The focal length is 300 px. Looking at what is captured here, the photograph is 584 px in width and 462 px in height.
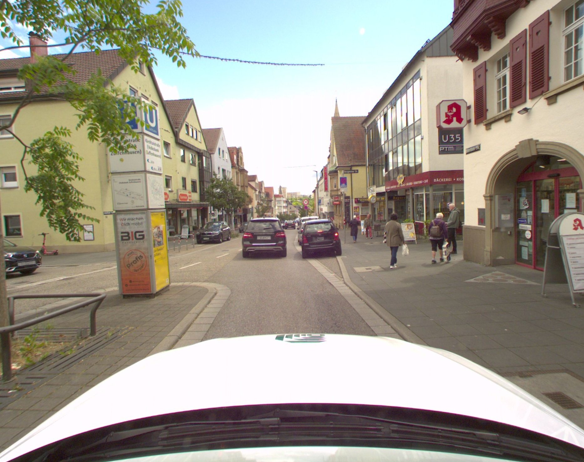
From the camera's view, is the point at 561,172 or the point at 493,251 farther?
the point at 493,251

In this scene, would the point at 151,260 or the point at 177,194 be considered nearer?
the point at 151,260

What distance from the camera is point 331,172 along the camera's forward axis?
3865 centimetres

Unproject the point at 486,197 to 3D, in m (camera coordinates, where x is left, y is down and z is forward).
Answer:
(-5.14, -0.87, 7.91)

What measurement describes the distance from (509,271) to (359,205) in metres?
28.7

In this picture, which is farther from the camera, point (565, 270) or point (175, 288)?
point (175, 288)

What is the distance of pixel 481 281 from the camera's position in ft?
21.3

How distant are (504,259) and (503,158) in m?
2.59

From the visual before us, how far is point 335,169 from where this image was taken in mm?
38355

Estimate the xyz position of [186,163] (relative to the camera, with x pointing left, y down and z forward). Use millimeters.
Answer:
(10371, -6518, 29632)

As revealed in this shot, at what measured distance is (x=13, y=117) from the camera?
10.2ft

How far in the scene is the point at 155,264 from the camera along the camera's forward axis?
6416 mm

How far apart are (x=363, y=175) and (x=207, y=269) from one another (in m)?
28.5

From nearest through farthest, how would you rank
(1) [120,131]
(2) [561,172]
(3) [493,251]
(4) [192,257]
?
1. (1) [120,131]
2. (2) [561,172]
3. (3) [493,251]
4. (4) [192,257]

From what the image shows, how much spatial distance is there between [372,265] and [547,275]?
15.1ft

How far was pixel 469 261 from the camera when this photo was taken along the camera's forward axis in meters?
8.78

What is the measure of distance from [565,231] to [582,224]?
0.98ft

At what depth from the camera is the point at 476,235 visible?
28.2ft

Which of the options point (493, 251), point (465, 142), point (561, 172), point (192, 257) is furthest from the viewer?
point (192, 257)

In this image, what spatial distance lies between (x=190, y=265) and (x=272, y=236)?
10.8 feet

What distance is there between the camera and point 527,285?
233 inches

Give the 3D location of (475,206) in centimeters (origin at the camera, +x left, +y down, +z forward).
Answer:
(-526, -71, 860)

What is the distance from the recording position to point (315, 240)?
12.4m
